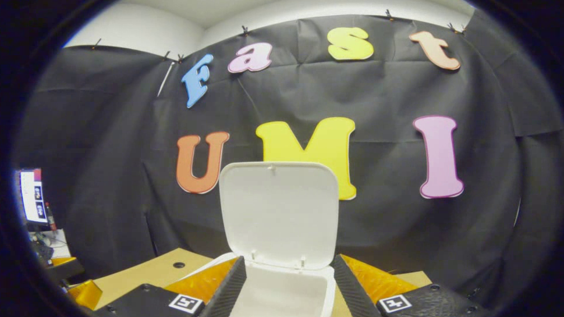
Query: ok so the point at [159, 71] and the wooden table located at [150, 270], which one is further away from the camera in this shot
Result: the point at [159, 71]
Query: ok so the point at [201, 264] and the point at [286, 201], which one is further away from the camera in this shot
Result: the point at [201, 264]
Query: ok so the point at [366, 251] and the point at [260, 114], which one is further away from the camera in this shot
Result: the point at [260, 114]
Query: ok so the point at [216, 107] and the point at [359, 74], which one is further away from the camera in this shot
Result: the point at [216, 107]
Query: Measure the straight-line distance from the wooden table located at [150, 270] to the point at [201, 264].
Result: 24.9 cm
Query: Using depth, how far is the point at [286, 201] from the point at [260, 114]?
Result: 50.3 cm
